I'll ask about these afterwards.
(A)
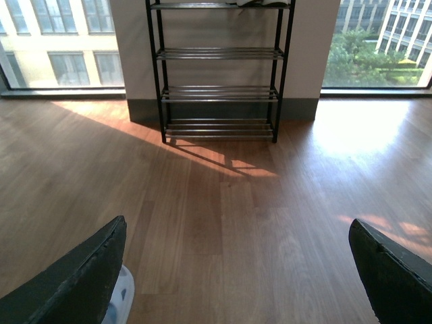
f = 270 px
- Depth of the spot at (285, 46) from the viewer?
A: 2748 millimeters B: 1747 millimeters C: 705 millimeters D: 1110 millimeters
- D
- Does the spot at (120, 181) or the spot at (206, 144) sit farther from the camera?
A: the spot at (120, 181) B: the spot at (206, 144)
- B
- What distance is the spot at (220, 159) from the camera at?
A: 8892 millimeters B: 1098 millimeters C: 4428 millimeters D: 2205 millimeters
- B
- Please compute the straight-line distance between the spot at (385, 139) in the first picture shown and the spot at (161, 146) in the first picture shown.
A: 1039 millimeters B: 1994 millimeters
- A
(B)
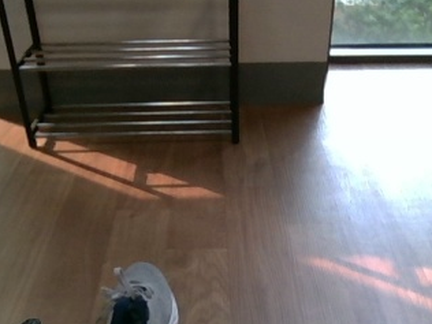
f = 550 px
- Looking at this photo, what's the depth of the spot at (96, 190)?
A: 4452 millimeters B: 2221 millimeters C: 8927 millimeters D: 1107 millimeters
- D
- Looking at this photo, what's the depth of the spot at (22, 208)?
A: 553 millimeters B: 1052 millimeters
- B
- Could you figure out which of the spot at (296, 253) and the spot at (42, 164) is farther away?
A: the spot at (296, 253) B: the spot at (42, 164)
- B
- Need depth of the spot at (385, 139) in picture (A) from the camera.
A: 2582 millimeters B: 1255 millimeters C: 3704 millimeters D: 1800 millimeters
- B
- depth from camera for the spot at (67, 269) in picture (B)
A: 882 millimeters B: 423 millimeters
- A
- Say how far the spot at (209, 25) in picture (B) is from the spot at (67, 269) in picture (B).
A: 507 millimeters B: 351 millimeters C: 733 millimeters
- C
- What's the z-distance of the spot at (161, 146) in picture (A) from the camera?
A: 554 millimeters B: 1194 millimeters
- B
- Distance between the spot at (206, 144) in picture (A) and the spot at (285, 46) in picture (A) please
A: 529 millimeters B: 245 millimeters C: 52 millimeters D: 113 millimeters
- A
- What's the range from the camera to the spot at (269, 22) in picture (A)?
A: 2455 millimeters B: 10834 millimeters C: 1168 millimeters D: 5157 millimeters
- C
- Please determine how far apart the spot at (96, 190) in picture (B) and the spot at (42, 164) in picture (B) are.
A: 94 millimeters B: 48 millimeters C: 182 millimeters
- C
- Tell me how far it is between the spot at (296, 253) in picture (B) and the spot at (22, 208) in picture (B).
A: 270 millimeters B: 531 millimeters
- B
